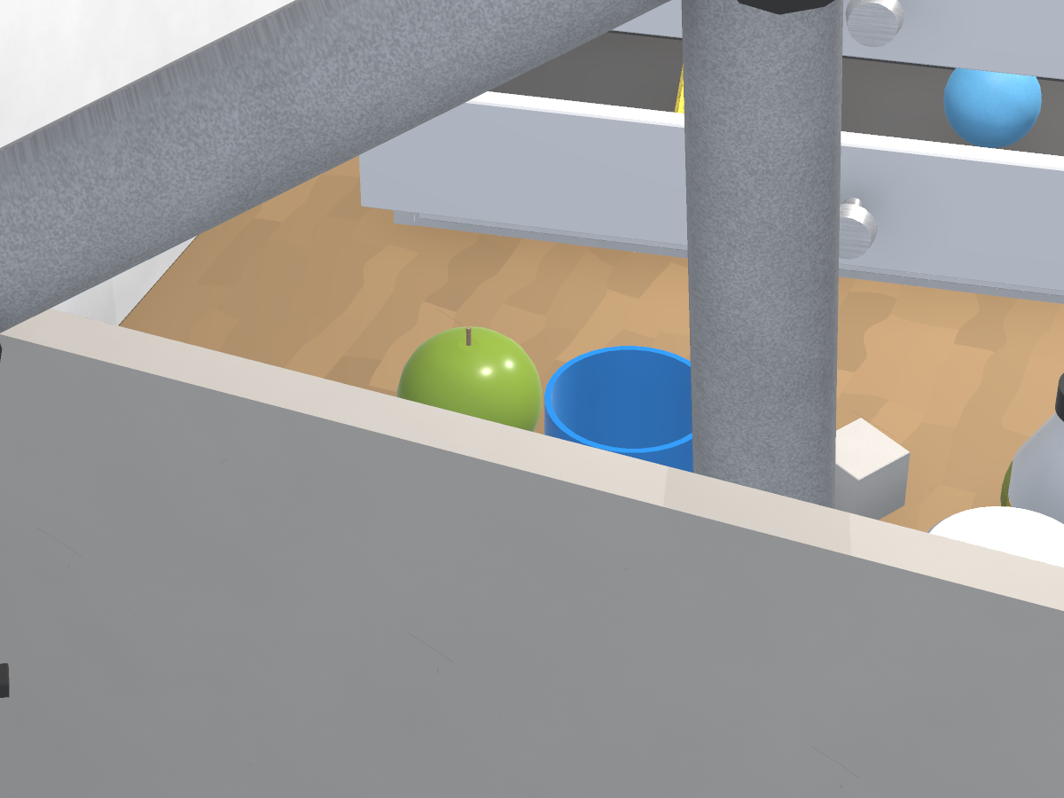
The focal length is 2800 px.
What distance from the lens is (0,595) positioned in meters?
1.067

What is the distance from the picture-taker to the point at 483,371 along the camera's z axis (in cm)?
136.6

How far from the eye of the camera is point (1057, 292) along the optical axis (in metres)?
1.499

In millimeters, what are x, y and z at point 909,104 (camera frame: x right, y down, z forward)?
(201, -157, 1489)

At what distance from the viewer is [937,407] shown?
1.446 metres

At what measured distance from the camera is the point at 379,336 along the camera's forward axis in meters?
1.493

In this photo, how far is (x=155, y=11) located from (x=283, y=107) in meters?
0.647

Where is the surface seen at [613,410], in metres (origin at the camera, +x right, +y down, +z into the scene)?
(0.038, 0.006, 1.320)

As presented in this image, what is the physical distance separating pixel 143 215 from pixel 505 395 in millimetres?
499

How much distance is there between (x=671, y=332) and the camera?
58.89 inches

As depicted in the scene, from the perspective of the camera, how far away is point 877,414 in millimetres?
1441

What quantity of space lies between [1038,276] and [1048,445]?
164 mm

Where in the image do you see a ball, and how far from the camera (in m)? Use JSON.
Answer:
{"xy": [991, 106], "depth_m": 1.422}

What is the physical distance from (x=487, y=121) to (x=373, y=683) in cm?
42.8

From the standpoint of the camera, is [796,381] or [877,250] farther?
[877,250]

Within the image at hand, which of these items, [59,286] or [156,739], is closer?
[59,286]

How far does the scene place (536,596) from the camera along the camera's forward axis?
95.6cm
